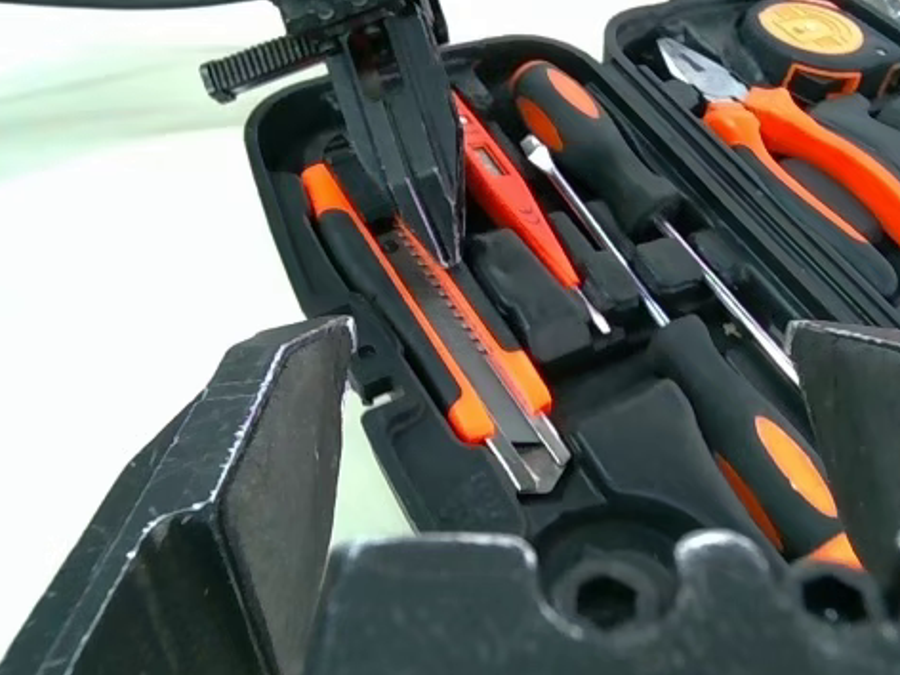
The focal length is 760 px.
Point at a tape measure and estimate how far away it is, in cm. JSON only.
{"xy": [809, 46], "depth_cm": 32.1}
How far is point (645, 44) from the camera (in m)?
0.33
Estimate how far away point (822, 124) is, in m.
0.30
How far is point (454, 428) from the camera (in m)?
0.20
